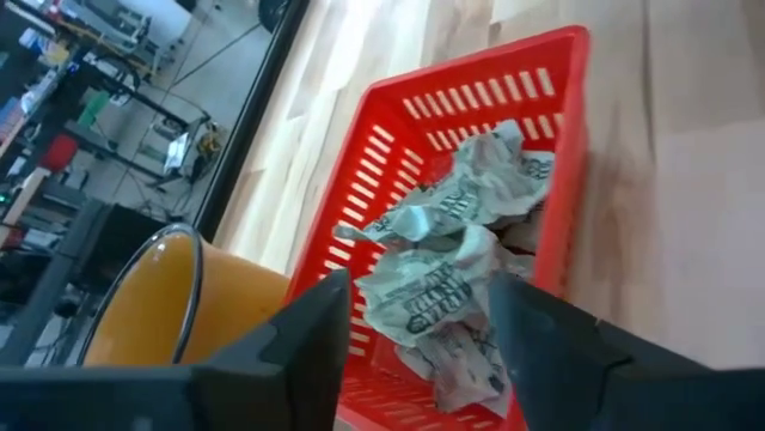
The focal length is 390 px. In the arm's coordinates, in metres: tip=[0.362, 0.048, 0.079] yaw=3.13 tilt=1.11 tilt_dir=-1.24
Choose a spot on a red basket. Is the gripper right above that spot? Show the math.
Red basket: at (442, 103)
Going straight down, the gripper lands at: (515, 357)
Gap right in the picture ~ 0.005 m (as if seen from straight overhead; perspective puts the point's pixel left of the landing spot)
Gap up in the picture ~ 0.111 m
Picture right, in the arm's axes = (cos(yaw), sin(yaw)) = (cos(3.13), sin(3.13)) = (-1.000, 0.012)
Picture up, in the arm's axes = (-sin(yaw), cos(yaw)) = (-0.012, -1.000)
Move = gap right * picture right + gap up * picture up = 0.005 * (-1.000, 0.012) + 0.111 * (-0.012, -1.000) = (-0.006, -0.111) m
New position = tip + move = (0.362, 0.048) + (-0.006, -0.111) = (0.356, -0.063) m
Distance to move = sqrt((-0.006)**2 + (-0.111)**2) = 0.111 m
Lined up (within 0.02 m)? 0.111 >= 0.02, so no
